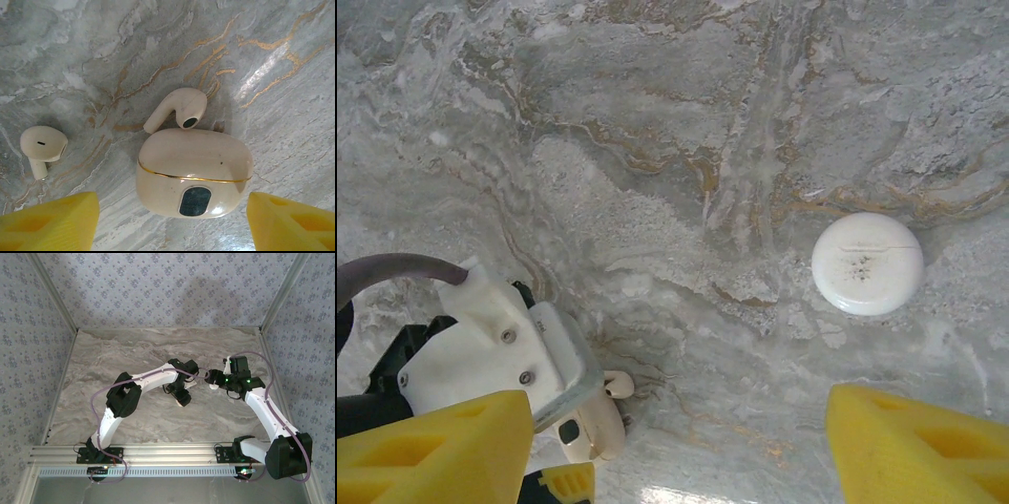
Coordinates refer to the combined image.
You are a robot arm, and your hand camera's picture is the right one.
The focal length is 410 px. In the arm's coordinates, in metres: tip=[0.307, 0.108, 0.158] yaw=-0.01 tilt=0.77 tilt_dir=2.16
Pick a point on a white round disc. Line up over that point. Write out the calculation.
White round disc: at (867, 264)
Going straight down, the gripper lands at: (808, 356)
Gap right in the picture ≈ 0.035 m
Gap up in the picture ≈ 0.043 m
Picture right, in the arm's axes = (cos(yaw), sin(yaw)) = (cos(-0.01), sin(-0.01)) = (1.000, -0.010)
Picture up, in the arm's axes = (-sin(yaw), cos(yaw)) = (0.010, 1.000)
Move = gap right × picture right + gap up × picture up = 0.035 × (1.000, -0.010) + 0.043 × (0.010, 1.000) = (0.035, 0.043) m
New position = tip + move = (0.307, 0.108) + (0.035, 0.043) = (0.342, 0.151) m
Distance to move = √(0.035² + 0.043²) = 0.055 m
Lined up to begin with (within 0.02 m)? 0.055 ≥ 0.02, so no
